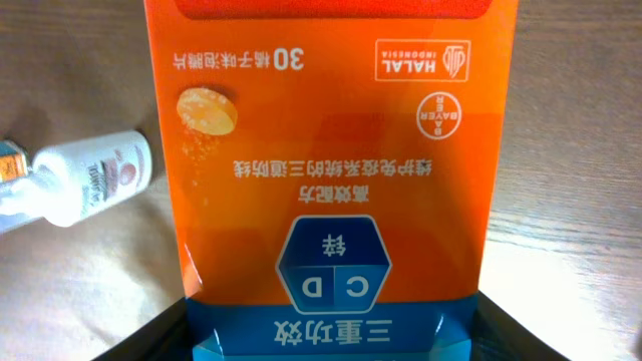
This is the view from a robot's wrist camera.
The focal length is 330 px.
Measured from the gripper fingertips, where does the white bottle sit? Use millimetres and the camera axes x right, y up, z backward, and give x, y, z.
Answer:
(-177, 41, -159)
